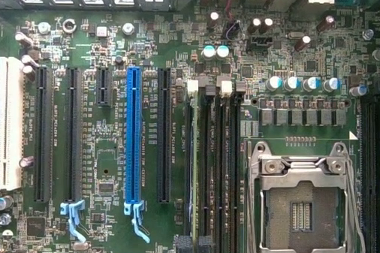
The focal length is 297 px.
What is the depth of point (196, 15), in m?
0.210
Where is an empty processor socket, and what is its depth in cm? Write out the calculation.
Position in the image: (304, 211)
Edges: (246, 210), (346, 212)
Apparent size = √((346 − 246)² + (212 − 210)²) = 100 px
Real size ≈ 7.1 cm
Depth = focal length × real size / apparent size = 297 × 7.1 / 100 = 21.1 cm
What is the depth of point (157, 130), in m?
0.203
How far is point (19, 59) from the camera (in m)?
0.205
